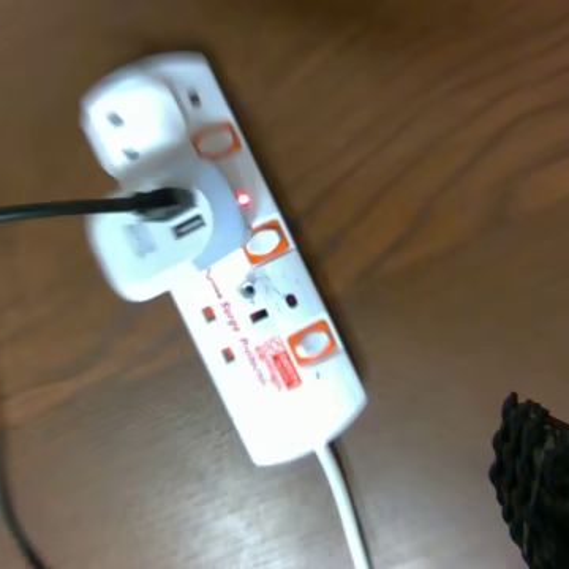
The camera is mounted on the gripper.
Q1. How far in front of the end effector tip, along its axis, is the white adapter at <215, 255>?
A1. About 14.0 centimeters.

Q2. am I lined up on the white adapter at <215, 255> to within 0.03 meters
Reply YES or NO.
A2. YES.

